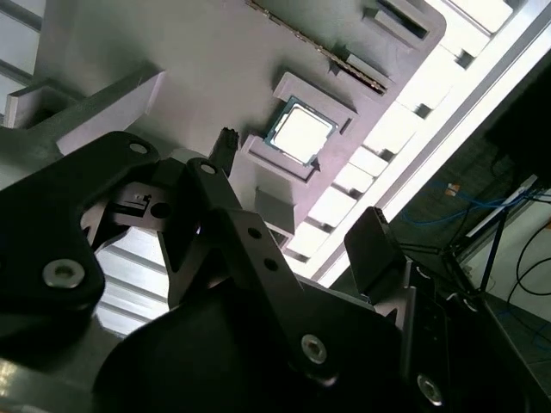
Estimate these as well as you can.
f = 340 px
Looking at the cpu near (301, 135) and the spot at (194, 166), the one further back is the cpu near (301, 135).
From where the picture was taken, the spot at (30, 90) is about 8.1 inches away.
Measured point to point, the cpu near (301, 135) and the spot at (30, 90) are 6.7 inches apart.
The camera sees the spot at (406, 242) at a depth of 54.5 inches.
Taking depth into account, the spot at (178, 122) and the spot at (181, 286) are 6.6 inches apart.
